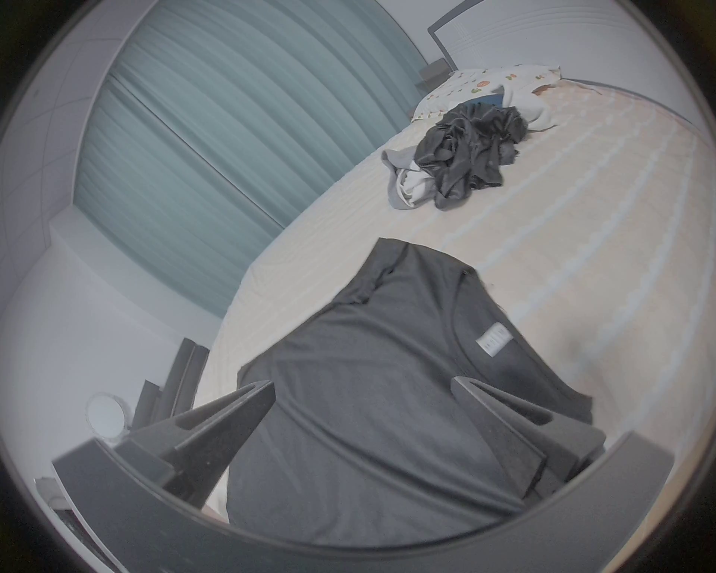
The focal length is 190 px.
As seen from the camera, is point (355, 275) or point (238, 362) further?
point (238, 362)

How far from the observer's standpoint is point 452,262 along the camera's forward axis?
9.53 inches

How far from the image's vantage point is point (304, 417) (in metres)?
0.260

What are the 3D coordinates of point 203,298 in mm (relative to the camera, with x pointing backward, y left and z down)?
(-1983, 1901, 136)

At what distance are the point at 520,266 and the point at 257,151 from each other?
1.672 metres

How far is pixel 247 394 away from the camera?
72 mm

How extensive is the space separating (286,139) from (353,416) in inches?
63.92

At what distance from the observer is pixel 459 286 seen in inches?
8.67

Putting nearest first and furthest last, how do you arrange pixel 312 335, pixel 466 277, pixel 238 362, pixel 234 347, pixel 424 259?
pixel 466 277 < pixel 424 259 < pixel 312 335 < pixel 238 362 < pixel 234 347

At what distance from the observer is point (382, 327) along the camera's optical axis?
26.7 centimetres

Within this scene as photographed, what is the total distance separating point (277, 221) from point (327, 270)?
134.2cm

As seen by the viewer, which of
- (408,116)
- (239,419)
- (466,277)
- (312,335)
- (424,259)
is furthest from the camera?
(408,116)

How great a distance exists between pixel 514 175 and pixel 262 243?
1842 mm

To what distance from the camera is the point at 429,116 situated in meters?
0.741

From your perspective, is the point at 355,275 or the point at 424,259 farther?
the point at 355,275

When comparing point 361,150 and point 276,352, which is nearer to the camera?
point 276,352

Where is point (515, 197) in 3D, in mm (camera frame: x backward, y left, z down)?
(-233, -246, -140)

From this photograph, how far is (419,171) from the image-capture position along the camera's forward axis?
1.109 feet

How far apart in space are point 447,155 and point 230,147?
1594mm

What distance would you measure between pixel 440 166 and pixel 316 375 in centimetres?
42.9

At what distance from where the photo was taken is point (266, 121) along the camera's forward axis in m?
1.029

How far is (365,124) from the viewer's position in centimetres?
114.4

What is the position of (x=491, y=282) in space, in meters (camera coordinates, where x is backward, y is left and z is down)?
(-0.202, -0.158, -0.005)
